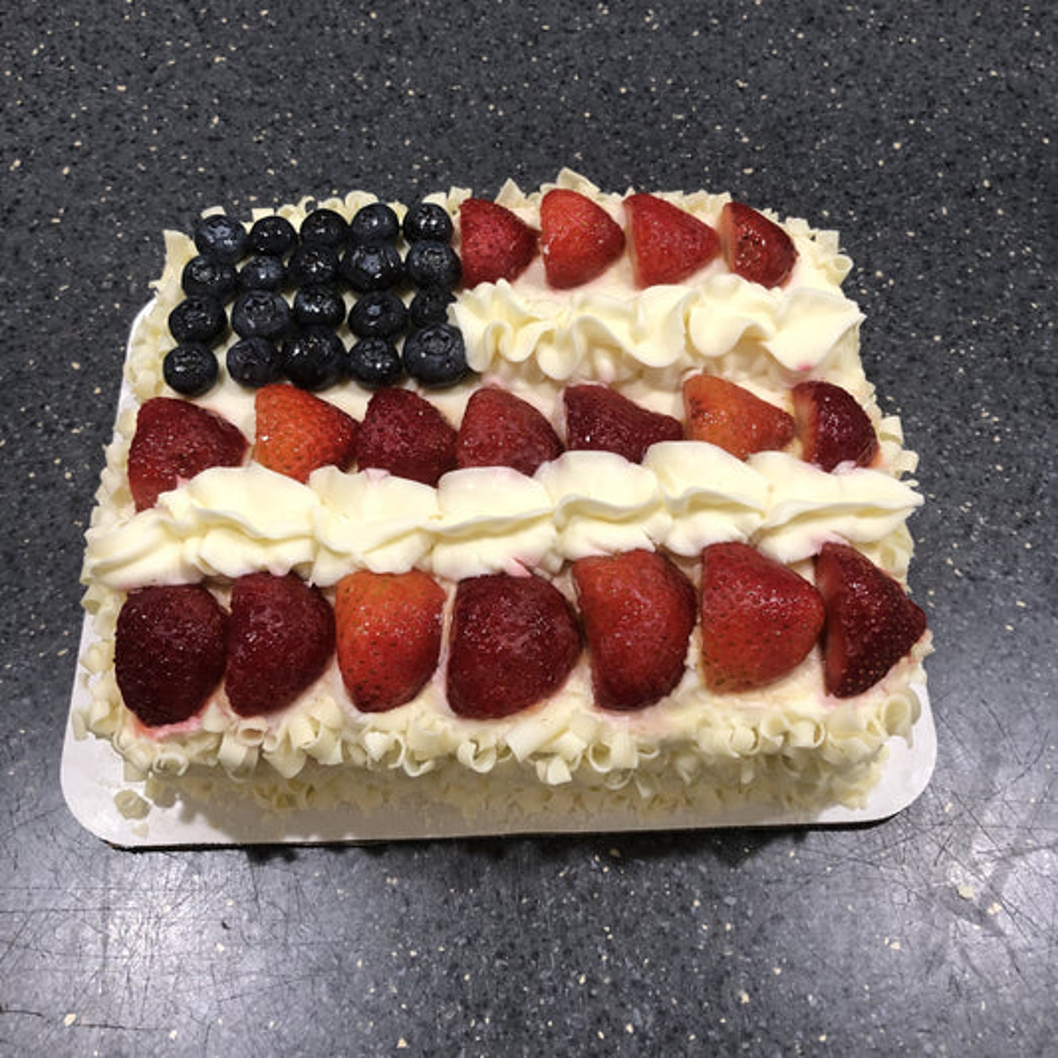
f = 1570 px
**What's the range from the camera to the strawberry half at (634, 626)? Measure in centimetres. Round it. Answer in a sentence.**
Seen from the camera, the strawberry half at (634, 626) lies at a depth of 52 cm.

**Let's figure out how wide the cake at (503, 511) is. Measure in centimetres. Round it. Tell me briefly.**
The cake at (503, 511) measures 28 cm across.

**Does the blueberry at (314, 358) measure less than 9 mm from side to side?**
No

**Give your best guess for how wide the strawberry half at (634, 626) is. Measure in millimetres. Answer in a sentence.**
The physical width of the strawberry half at (634, 626) comes out to 36 mm.

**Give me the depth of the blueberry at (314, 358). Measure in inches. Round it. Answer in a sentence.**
In camera coordinates, the blueberry at (314, 358) has a depth of 23 in.

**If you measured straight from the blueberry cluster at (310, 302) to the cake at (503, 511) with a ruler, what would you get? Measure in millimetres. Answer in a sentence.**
In the real scene, the blueberry cluster at (310, 302) and the cake at (503, 511) are separated by 116 mm, point to point.

